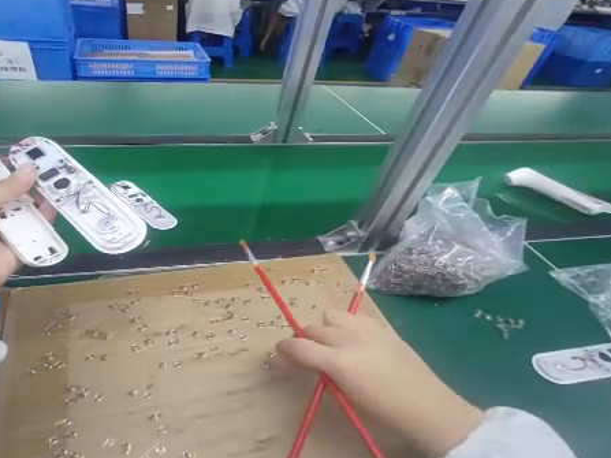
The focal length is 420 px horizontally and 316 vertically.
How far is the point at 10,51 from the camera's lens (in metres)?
1.435

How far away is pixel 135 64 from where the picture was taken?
1690mm

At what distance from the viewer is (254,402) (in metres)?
0.366

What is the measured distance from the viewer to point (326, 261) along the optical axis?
52.6cm

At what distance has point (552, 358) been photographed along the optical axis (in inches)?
19.21

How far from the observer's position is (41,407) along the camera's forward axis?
316mm

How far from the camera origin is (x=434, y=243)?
48.2 cm

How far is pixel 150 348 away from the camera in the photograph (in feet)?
1.243

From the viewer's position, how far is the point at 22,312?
0.372 meters
